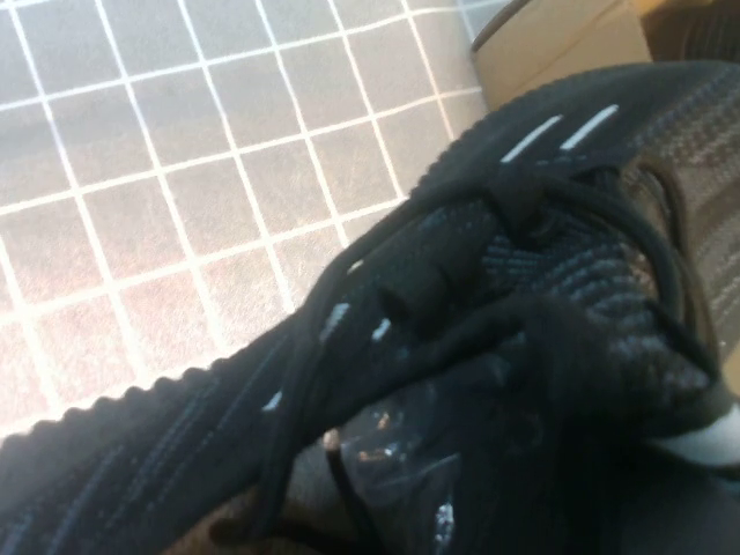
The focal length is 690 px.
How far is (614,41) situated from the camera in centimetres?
29.0

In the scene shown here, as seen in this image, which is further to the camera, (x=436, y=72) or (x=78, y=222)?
(x=436, y=72)

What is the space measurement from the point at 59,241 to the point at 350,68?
0.175m

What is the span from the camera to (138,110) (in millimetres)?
343

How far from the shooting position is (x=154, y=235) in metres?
0.338

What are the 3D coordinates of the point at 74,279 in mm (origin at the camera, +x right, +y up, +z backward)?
(-132, 3, -324)

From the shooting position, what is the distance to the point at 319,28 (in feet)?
1.237

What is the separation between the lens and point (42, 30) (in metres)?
0.334

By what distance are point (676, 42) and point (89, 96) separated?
318 millimetres

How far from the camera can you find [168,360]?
0.332 m

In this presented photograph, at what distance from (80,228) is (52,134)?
1.81 inches

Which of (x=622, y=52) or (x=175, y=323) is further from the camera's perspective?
(x=175, y=323)

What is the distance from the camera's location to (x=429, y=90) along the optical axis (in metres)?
0.392

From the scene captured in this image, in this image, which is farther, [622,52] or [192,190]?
[192,190]

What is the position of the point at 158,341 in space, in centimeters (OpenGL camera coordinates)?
(-9.6, -2.7, -33.2)

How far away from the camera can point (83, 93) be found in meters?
0.336

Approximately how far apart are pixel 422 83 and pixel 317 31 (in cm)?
6.4

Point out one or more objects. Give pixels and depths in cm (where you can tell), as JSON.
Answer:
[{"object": "box", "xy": [555, 52], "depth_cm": 32.7}, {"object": "sneaker", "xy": [486, 290]}]
